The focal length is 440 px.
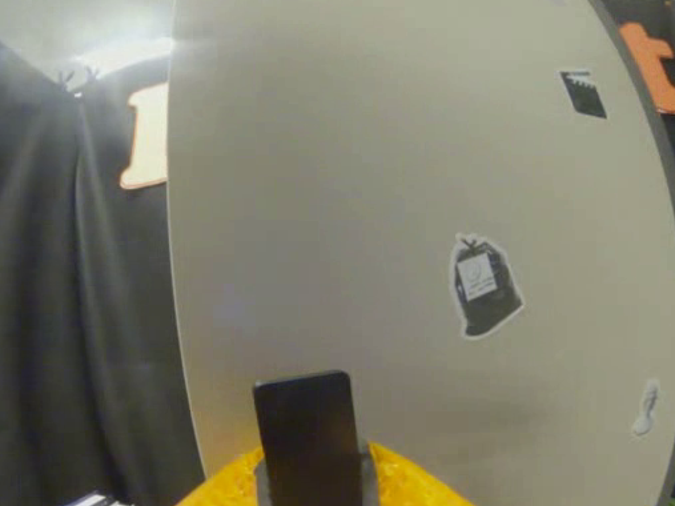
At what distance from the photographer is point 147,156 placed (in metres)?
0.85

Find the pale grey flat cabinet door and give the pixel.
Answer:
[400,212]

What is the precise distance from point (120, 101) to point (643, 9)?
4.182ft

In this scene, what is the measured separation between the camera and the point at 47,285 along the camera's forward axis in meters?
0.74

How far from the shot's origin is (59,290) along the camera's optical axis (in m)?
0.76

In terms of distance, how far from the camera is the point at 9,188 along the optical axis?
0.70 m

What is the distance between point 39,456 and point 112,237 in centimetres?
53.4

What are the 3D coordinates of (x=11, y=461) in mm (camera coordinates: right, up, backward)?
(-587, -423, -531)

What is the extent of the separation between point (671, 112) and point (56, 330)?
1312 millimetres

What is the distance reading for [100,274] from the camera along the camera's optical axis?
789mm

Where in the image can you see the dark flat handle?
(309, 492)

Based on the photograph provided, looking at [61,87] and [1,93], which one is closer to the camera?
[1,93]

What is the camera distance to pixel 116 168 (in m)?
0.86

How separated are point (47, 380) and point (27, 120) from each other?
64.3 cm

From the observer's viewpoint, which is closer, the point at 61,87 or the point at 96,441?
the point at 96,441

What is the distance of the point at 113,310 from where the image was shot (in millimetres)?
766

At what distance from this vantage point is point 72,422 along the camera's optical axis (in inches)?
26.83

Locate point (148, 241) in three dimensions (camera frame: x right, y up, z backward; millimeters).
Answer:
(-370, 28, -800)
